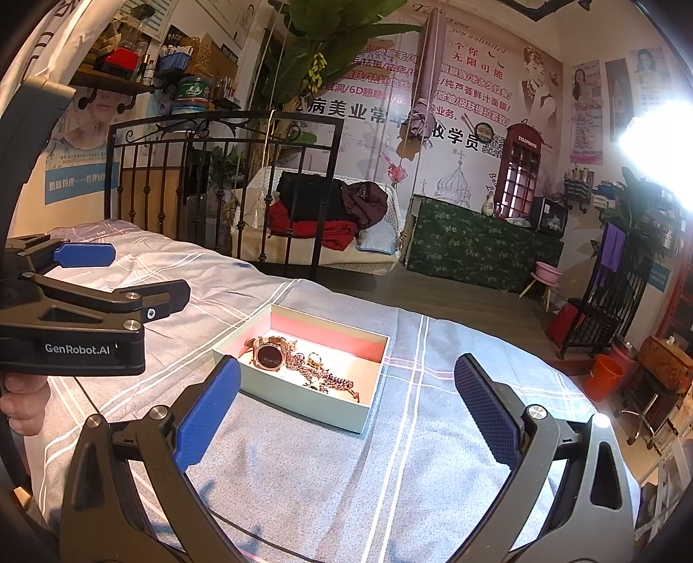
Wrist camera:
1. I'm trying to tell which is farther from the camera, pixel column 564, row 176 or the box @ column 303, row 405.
pixel column 564, row 176
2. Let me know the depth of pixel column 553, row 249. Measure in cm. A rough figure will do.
240 centimeters
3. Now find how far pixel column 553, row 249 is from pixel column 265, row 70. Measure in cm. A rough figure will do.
376 centimeters
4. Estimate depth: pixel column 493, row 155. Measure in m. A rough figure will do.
2.49 meters
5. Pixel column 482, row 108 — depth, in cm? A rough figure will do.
230 centimeters
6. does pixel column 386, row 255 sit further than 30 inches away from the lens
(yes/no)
yes
